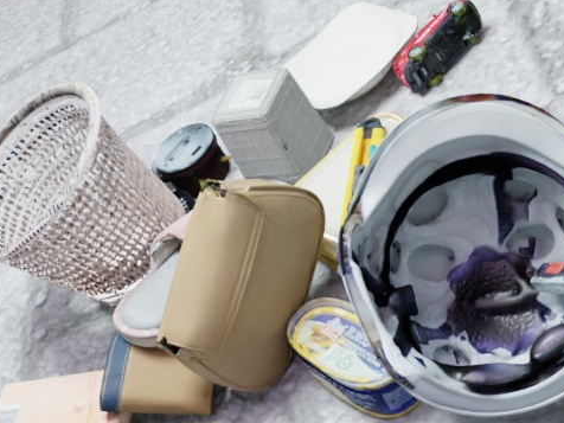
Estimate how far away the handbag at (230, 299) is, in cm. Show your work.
Edges: (273, 181), (215, 385)
True size across the line of sight ~ 20.4 cm
Size in the image = sqrt((273 - 215)**2 + (385 - 181)**2) = 212 px
Focal length ~ 1090 px
Distance from the camera = focal length * true size / size in the image = 1090 * 20.4 / 212 = 104.9 cm
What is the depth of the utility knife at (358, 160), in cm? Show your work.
Edges: (385, 127), (342, 221)
True size across the line of sight ~ 10.2 cm
Size in the image = sqrt((385 - 342)**2 + (221 - 127)**2) = 103 px
Distance from the camera = focal length * true size / size in the image = 1090 * 10.2 / 103 = 107.9 cm
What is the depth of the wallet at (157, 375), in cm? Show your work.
Edges: (101, 388), (215, 388)
True size across the line of sight ~ 11.5 cm
Size in the image = 215 - 101 = 114 px
Distance from the camera = focal length * true size / size in the image = 1090 * 11.5 / 114 = 110.0 cm
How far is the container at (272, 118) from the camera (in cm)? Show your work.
Edges: (232, 78), (303, 176)
True size across the line of sight ~ 13.8 cm
Size in the image = sqrt((303 - 232)**2 + (176 - 78)**2) = 121 px
Distance from the camera = focal length * true size / size in the image = 1090 * 13.8 / 121 = 124.3 cm
